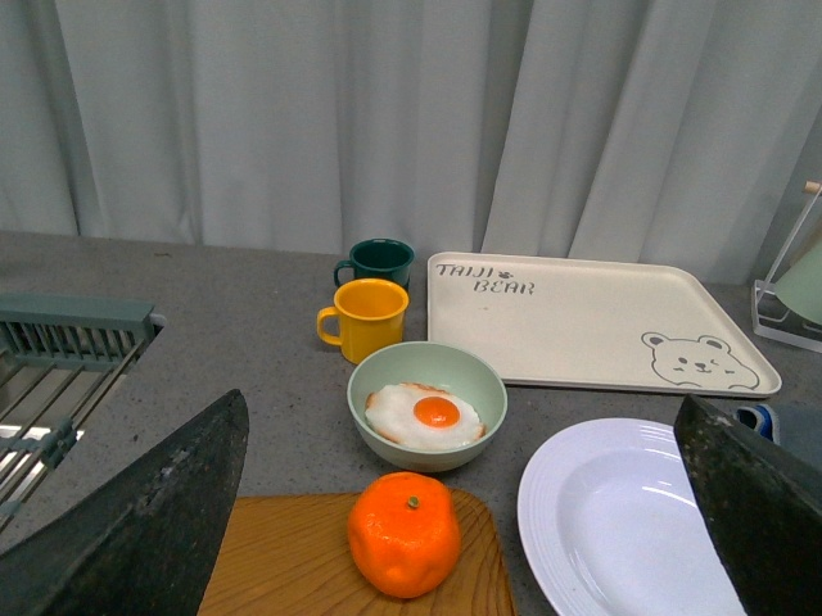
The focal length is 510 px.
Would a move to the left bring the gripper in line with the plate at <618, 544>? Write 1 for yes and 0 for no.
0

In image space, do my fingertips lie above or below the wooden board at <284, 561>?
above

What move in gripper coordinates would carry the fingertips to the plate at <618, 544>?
right 14.6 cm; down 27.2 cm; forward 16.4 cm

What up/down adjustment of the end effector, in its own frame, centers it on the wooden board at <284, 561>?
down 25.3 cm

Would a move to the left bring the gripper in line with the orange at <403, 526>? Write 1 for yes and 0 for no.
1

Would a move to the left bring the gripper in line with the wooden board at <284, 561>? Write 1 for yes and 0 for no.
1

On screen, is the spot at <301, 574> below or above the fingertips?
below

